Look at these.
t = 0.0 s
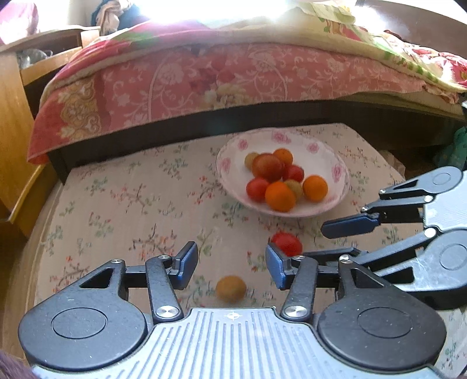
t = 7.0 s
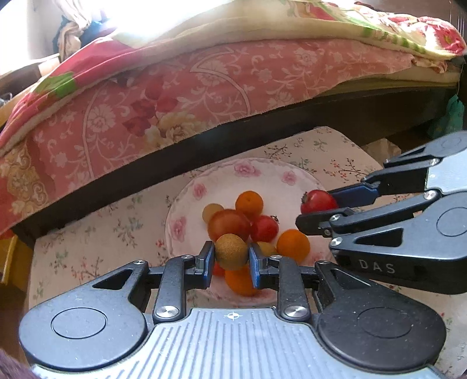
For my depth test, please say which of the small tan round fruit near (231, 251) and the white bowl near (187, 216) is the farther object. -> I think the white bowl.
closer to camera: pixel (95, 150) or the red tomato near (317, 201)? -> The red tomato near (317, 201) sits closer.
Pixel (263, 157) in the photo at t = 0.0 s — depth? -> About 27.3 cm from the camera.
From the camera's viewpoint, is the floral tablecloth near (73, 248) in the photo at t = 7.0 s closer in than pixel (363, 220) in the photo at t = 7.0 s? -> No
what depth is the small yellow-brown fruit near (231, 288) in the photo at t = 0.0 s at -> I'd say 18.4 cm.
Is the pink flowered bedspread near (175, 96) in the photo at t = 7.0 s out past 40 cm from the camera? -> No
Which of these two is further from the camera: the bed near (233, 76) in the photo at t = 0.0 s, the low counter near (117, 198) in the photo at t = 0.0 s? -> The bed is the more distant one.
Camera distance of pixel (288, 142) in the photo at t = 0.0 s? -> Roughly 34.5 cm.
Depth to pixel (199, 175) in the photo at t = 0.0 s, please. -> Pixel (199, 175) in the photo at t = 0.0 s sits about 32.0 cm away.
